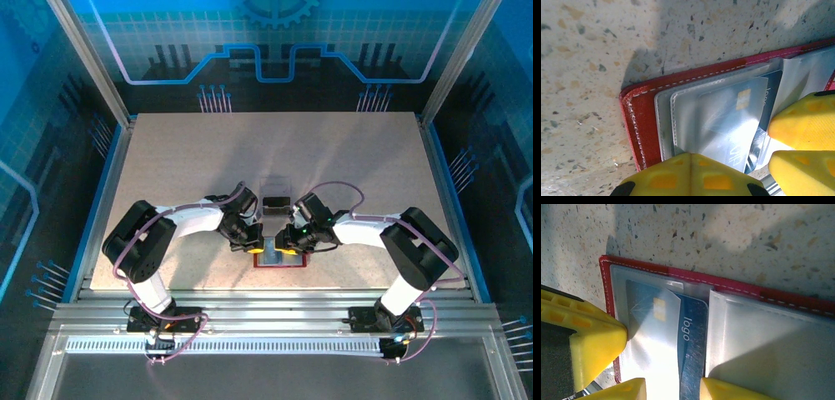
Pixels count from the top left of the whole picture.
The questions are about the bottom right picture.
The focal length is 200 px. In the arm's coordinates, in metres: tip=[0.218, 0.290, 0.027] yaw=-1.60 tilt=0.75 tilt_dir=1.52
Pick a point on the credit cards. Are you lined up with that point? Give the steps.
Credit cards: at (691, 336)
Spot straight below the gripper: (690, 372)
Gap right in the image ≈ -0.001 m
Gap up in the image ≈ 0.022 m
Image right, in the arm's axes = (cos(yaw), sin(yaw)) = (cos(-1.60), sin(-1.60)) = (-0.029, -1.000)
Image up, in the arm's axes = (-sin(yaw), cos(yaw)) = (1.000, -0.029)
Move = gap right × image right + gap up × image up = -0.001 × (-0.029, -1.000) + 0.022 × (1.000, -0.029) = (0.022, 0.000) m
New position = tip + move = (0.218, 0.290) + (0.022, 0.000) = (0.240, 0.290) m
Distance to move = √(0.022² + 0.000²) = 0.022 m
Lined up (within 0.02 m)? 0.022 ≥ 0.02, so no
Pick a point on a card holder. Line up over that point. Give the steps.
Card holder: at (721, 282)
Spot straight below the gripper: (690, 372)
Gap right in the image ≈ 0.011 m
Gap up in the image ≈ 0.048 m
Image right, in the arm's axes = (cos(yaw), sin(yaw)) = (cos(-1.60), sin(-1.60)) = (-0.029, -1.000)
Image up, in the arm's axes = (-sin(yaw), cos(yaw)) = (1.000, -0.029)
Move = gap right × image right + gap up × image up = 0.011 × (-0.029, -1.000) + 0.048 × (1.000, -0.029) = (0.048, -0.012) m
New position = tip + move = (0.218, 0.290) + (0.048, -0.012) = (0.266, 0.278) m
Distance to move = √(0.048² + (-0.012)²) = 0.049 m
Lined up to begin with (within 0.02 m)? 0.049 ≥ 0.02, so no
